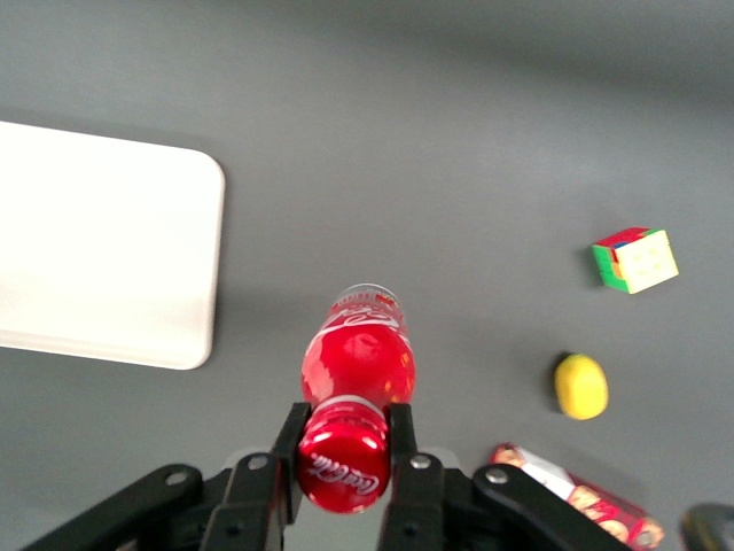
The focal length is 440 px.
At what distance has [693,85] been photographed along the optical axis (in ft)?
1.64

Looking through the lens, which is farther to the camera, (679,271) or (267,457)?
(679,271)

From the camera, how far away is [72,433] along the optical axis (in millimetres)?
546

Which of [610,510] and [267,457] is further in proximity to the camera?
[610,510]

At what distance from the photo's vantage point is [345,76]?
492 mm

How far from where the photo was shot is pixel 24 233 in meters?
0.50

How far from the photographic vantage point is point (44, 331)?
52.1 centimetres

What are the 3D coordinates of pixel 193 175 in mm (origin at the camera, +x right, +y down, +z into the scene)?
(-201, -114, 495)

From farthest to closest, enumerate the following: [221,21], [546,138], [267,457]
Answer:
[546,138]
[221,21]
[267,457]

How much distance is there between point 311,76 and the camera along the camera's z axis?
1.608 feet

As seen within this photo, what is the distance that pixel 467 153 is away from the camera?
51.3 cm

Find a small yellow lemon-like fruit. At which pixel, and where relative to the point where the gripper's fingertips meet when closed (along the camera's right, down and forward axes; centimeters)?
[582, 385], offset (24.7, 7.0, 34.2)

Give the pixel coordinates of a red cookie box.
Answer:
[579, 501]

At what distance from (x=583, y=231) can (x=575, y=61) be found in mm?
194

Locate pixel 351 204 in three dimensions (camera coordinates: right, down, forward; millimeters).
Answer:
(-24, -83, 517)

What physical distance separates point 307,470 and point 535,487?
6.0 cm

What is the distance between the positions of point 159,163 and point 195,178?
0.04 meters

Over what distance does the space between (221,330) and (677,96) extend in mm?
599

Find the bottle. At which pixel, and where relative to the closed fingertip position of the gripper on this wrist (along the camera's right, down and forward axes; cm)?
[357,380], offset (0.4, -1.6, 0.3)

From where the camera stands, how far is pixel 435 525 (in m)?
0.08
